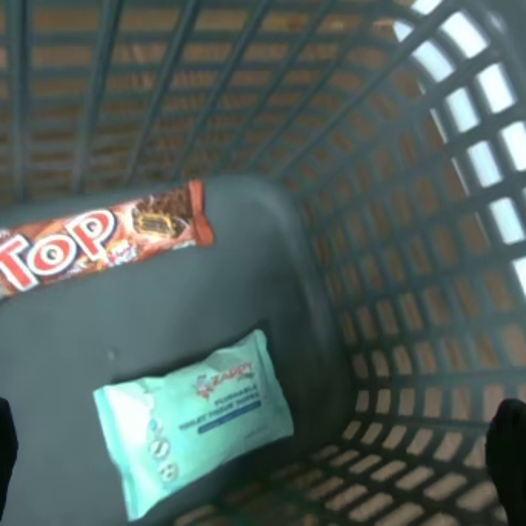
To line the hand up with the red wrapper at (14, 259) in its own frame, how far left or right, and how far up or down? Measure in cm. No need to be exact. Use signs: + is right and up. -15, -8
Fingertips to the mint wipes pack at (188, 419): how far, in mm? 250
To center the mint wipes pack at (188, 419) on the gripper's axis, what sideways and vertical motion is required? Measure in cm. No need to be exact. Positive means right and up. -4, -17
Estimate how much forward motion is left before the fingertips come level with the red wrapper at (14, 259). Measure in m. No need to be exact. 0.22
